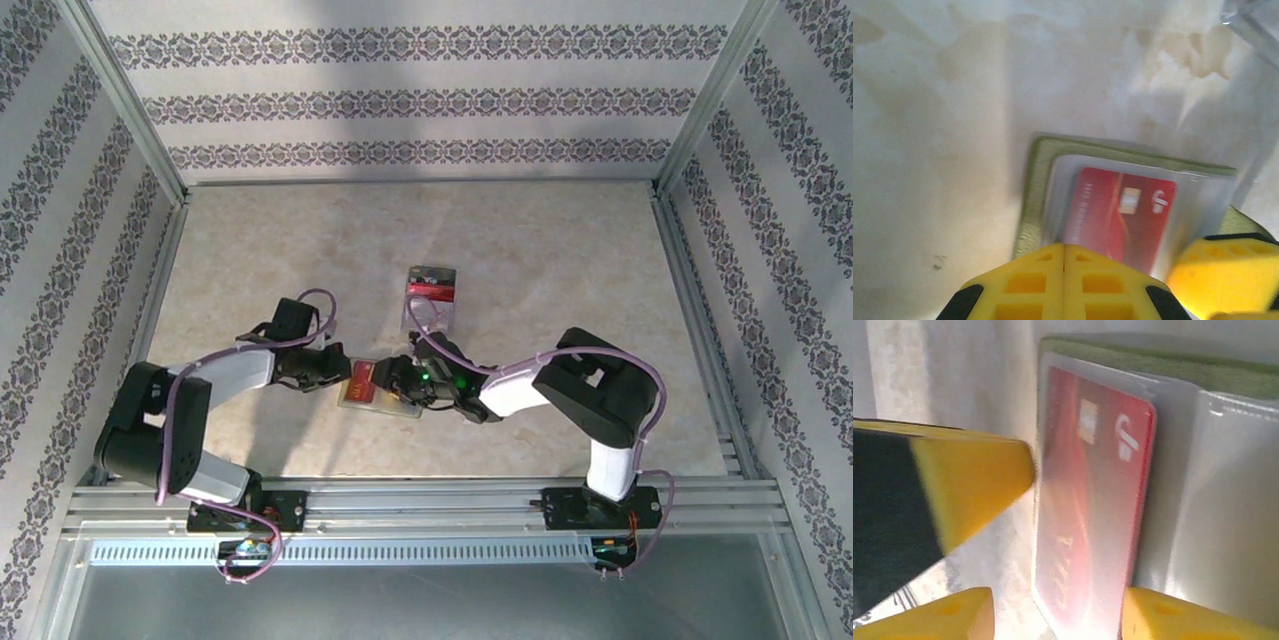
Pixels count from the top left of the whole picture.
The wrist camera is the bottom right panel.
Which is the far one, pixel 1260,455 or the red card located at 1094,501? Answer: the red card located at 1094,501
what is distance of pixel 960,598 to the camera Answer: 0.085 meters
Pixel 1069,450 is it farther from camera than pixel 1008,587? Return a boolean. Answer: false
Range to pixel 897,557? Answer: 0.119 meters
